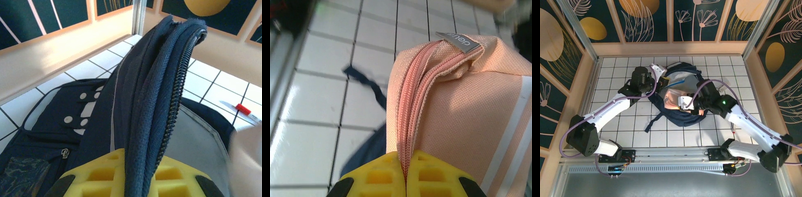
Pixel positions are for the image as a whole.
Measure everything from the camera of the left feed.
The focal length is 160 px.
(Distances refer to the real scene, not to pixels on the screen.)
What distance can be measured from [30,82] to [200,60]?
0.64 metres

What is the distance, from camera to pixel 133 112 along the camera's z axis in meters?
0.07

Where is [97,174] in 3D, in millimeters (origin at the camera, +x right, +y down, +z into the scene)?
(-14, 33, 71)

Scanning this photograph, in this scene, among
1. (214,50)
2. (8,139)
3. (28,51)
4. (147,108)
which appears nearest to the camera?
(147,108)

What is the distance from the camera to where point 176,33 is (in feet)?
0.27

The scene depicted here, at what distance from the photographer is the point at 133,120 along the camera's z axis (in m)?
0.07

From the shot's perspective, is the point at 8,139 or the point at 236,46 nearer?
the point at 8,139

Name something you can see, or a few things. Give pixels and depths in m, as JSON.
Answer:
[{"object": "black zipper", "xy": [176, 94], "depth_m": 0.066}]

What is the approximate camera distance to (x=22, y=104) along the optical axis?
42.5cm

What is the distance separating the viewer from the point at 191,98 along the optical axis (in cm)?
48.8

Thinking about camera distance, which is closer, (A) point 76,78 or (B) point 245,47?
(A) point 76,78

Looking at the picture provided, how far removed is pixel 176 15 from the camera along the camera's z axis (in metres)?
0.65

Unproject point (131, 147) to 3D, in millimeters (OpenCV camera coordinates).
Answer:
(0, 19, 63)

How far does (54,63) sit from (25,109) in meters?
0.18

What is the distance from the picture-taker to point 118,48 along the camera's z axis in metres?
0.65

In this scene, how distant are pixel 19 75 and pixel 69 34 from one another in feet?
0.65

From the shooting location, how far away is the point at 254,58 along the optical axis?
22.20 inches

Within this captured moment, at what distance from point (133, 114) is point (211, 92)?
1.680 ft
